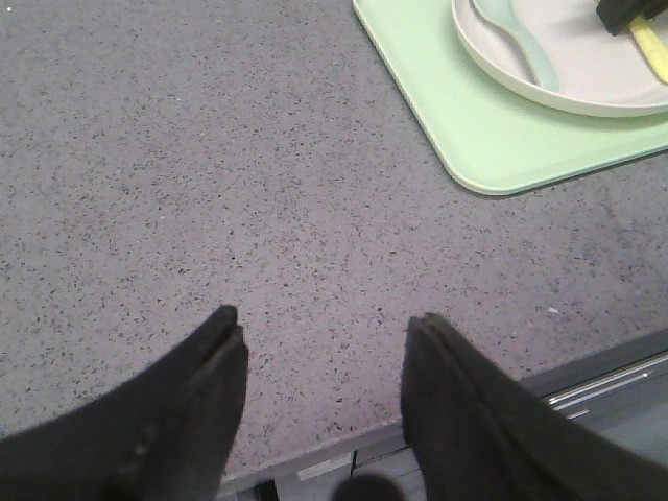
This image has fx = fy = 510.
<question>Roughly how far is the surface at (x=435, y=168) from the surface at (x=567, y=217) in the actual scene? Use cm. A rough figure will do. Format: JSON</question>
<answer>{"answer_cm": 9}</answer>
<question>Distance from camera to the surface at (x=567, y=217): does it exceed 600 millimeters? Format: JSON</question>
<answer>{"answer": false}</answer>
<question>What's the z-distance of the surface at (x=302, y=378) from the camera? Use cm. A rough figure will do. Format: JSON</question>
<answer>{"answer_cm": 29}</answer>
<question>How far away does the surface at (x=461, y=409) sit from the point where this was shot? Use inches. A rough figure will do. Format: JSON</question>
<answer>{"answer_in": 4}</answer>
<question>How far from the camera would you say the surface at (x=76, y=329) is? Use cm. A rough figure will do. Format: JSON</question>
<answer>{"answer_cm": 31}</answer>
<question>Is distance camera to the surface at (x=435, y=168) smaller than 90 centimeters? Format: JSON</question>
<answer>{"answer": true}</answer>
